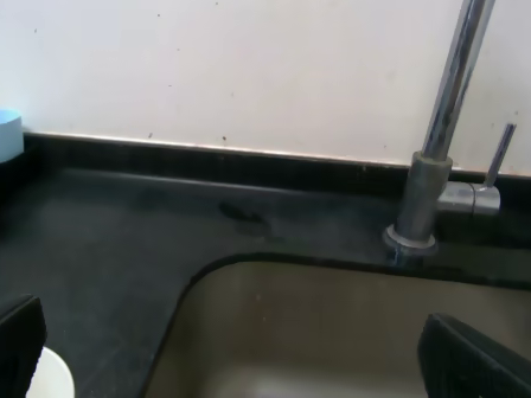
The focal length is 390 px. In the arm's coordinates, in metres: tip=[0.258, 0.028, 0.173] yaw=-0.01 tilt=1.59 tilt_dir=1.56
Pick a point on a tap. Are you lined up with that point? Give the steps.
Tap: at (443, 126)
Spot straight below the gripper: below the picture
Offset right in the picture ≈ 0.190 m
Offset up in the picture ≈ 0.275 m
Picture right, in the arm's axes = (cos(yaw), sin(yaw)) = (cos(-0.01), sin(-0.01)) = (1.000, -0.010)
Picture up, in the arm's axes = (-sin(yaw), cos(yaw)) = (0.010, 1.000)
Move = offset right · picture right + offset up · picture up = 0.190 · (1.000, -0.010) + 0.275 · (0.010, 1.000) = (0.193, 0.273) m
Goal = tip + move = (0.258, 0.028) + (0.193, 0.273) = (0.451, 0.301) m
Distance to move = √(0.193² + 0.273²) = 0.334 m
Lined up (within 0.02 m)? 0.334 ≥ 0.02, so no
